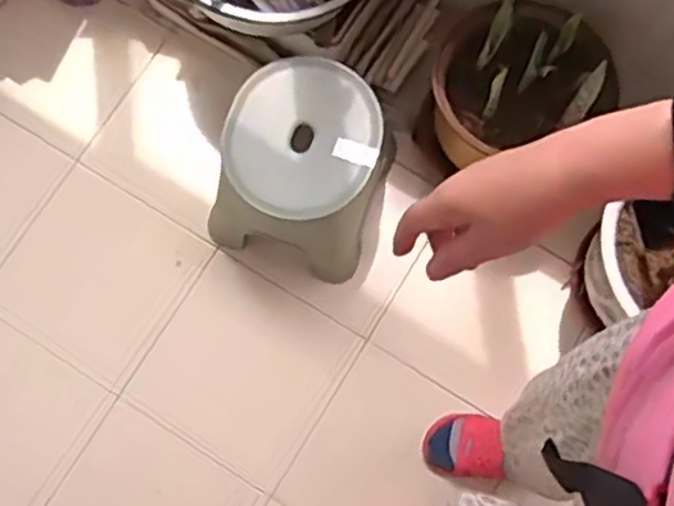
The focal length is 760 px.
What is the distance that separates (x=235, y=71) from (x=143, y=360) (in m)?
0.535

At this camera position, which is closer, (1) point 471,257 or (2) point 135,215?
(1) point 471,257

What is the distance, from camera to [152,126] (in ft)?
4.547

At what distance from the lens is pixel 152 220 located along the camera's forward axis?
1.330 metres

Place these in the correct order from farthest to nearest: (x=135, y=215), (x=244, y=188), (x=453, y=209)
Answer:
(x=135, y=215)
(x=244, y=188)
(x=453, y=209)

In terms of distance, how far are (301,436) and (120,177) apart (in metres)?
0.552

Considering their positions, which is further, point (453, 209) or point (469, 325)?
point (469, 325)

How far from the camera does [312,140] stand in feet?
3.714

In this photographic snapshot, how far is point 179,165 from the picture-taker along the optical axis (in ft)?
4.501

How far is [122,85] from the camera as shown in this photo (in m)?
1.406

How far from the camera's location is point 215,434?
1.227 m

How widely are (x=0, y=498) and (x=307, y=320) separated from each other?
1.848ft

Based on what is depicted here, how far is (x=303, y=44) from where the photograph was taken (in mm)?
1317

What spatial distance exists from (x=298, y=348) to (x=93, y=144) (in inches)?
20.53

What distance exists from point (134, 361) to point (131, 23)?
63.6 cm

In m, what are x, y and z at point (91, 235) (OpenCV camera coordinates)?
(-0.431, -0.031, 1.327)

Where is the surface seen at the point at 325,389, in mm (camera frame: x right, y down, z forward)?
(-19, 229, 1270)

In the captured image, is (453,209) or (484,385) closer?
(453,209)

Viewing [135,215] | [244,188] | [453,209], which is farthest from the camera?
[135,215]

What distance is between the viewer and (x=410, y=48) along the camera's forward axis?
1.411 m

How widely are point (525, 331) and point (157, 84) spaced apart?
798 millimetres

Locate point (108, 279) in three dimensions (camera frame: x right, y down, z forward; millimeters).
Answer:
(-397, 46, 1309)

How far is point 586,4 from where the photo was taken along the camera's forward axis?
1258 mm
